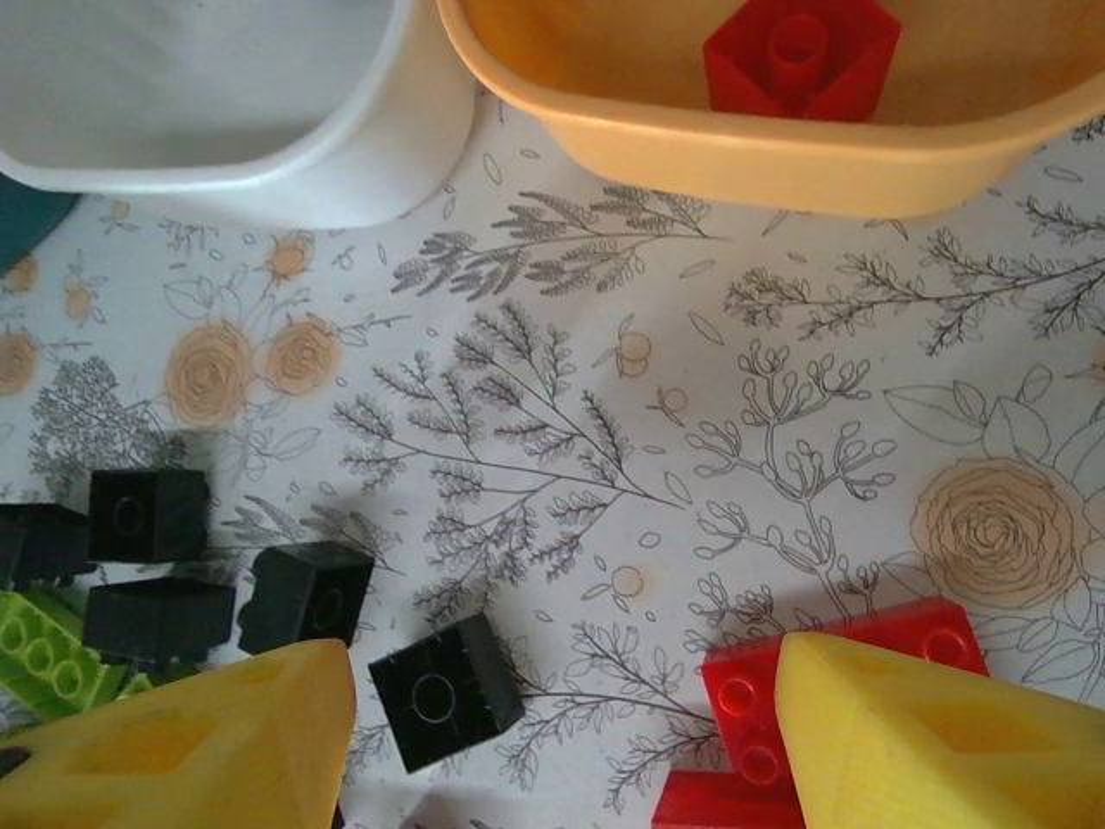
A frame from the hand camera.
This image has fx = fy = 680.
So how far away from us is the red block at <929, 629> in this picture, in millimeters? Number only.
154
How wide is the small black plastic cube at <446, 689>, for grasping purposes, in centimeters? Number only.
3.6
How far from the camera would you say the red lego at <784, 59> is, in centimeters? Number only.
16.1
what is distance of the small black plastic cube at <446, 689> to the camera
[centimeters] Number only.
18.5
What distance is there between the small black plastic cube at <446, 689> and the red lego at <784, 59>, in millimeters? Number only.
184
